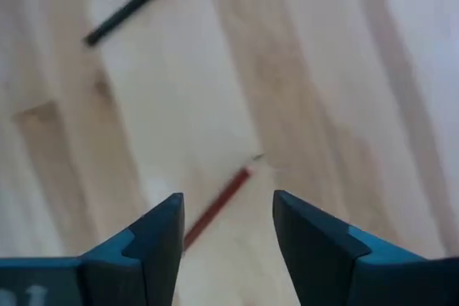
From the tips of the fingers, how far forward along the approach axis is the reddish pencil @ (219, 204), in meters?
0.077m.

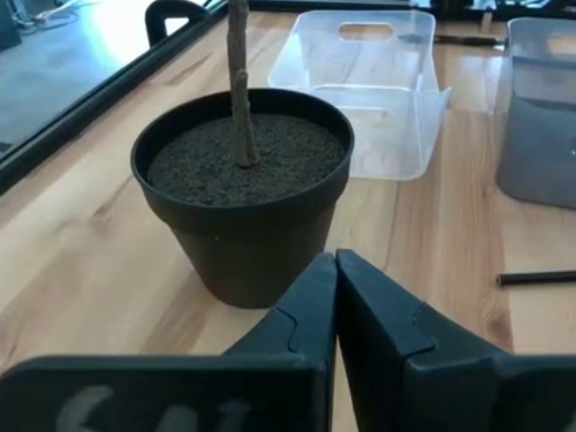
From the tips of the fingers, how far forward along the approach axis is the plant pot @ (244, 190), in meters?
0.121m.

